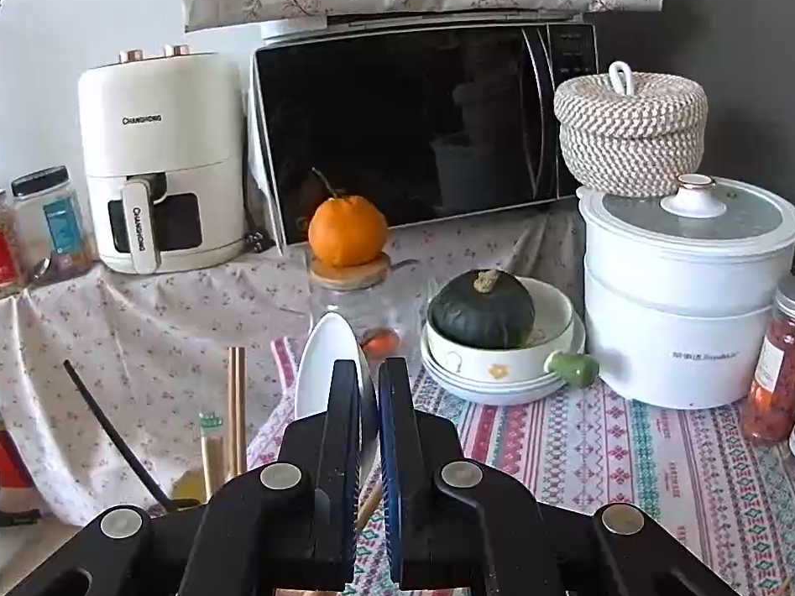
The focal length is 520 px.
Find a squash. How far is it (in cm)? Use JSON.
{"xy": [483, 309], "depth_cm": 47.1}
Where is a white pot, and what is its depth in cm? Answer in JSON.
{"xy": [711, 248], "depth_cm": 34.0}
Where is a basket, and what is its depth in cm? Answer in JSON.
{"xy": [631, 131], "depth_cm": 41.6}
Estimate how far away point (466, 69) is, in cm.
59.9
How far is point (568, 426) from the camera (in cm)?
43.5
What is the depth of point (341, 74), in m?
0.569
